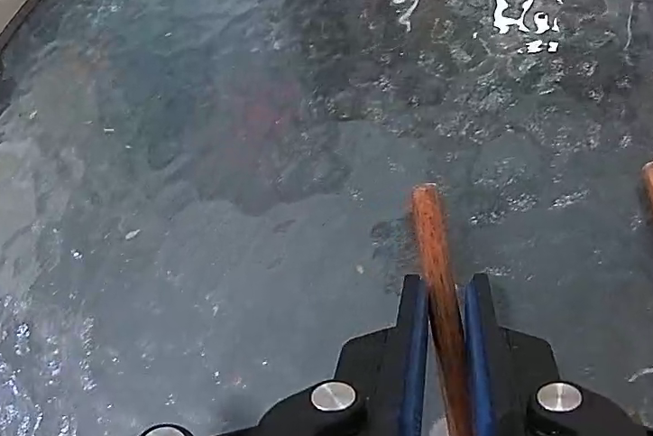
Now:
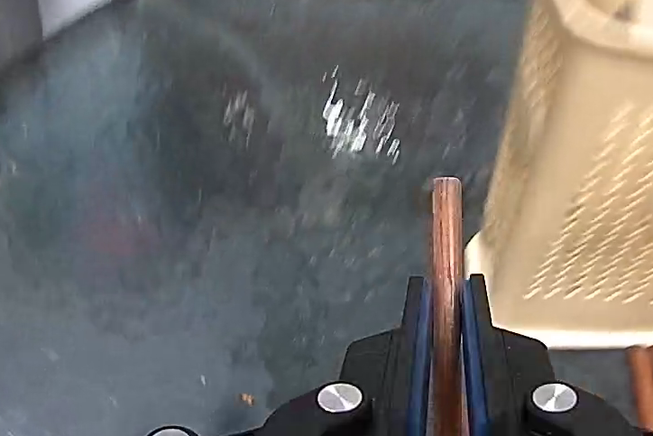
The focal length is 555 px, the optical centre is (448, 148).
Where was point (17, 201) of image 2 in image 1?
[112, 43]
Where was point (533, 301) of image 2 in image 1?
out of view
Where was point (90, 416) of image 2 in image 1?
[173, 328]
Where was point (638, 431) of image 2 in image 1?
on the gripper
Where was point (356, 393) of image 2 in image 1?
on the gripper
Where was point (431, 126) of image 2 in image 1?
out of view
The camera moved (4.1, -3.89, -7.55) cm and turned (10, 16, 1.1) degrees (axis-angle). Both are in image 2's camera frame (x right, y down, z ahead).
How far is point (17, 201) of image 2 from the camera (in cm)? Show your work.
In image 1: (112, 43)
Lens distortion: too large to triangulate
Estimated depth: about 23.5 cm
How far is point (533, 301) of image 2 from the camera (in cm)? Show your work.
In image 1: out of view, so can't triangulate
Estimated depth: about 21.4 cm
